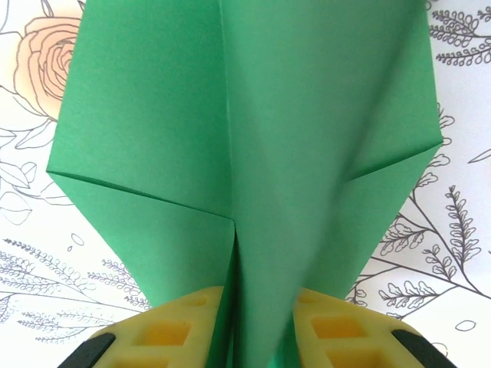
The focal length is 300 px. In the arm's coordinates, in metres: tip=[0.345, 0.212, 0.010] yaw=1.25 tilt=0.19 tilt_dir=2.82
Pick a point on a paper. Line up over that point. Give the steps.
Paper: at (245, 138)
Where the gripper would land: (251, 297)
Offset right in the image ≈ -0.001 m
Offset up in the image ≈ 0.050 m
Image right, in the arm's axes = (cos(yaw), sin(yaw)) = (cos(1.25), sin(1.25)) = (0.315, 0.949)
Image up, in the arm's axes = (-sin(yaw), cos(yaw)) = (-0.949, 0.315)
Move = offset right · image right + offset up · image up = -0.001 · (0.315, 0.949) + 0.050 · (-0.949, 0.315) = (-0.048, 0.015) m
Target = tip + move = (0.345, 0.212) + (-0.048, 0.015) = (0.297, 0.227) m
Length of the move = √((-0.048)² + 0.015²) = 0.050 m
Lined up already (within 0.02 m)? 0.050 ≥ 0.02, so no
